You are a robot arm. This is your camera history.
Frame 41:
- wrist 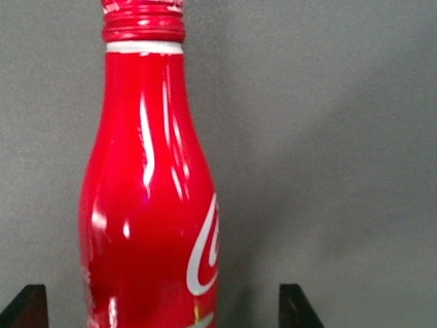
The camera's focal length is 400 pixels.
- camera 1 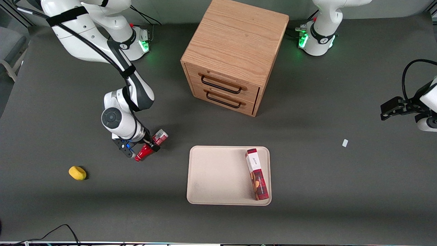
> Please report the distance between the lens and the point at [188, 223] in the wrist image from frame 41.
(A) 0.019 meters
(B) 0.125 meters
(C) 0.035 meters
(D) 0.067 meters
B
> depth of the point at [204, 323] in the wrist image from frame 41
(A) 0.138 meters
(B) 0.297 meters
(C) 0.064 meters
A
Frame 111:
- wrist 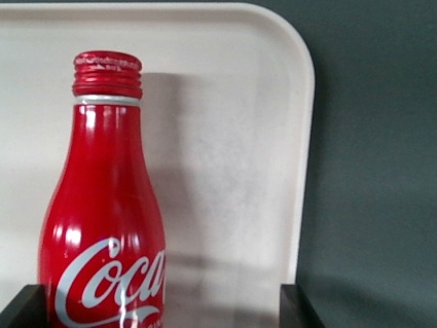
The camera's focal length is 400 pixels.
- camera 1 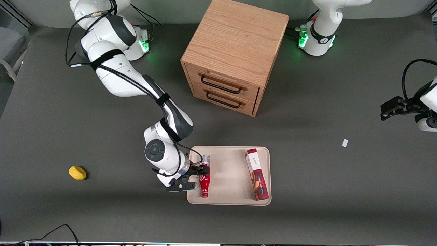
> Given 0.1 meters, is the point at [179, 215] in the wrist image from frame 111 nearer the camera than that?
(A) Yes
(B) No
B
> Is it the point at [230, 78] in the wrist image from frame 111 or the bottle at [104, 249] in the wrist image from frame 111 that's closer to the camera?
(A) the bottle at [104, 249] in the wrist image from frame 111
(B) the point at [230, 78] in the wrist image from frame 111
A
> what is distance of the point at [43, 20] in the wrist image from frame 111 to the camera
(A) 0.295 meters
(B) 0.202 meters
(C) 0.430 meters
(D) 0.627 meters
B
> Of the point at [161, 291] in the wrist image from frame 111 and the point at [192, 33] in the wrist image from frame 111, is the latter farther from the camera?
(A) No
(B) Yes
B
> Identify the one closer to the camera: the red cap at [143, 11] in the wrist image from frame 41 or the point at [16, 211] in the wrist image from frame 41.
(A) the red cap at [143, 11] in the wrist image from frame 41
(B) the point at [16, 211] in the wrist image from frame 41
A
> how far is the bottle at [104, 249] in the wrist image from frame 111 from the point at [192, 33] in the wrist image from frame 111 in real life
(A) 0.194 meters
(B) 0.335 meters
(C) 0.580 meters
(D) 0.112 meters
D
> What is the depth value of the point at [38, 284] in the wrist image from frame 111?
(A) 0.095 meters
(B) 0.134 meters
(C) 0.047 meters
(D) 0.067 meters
B
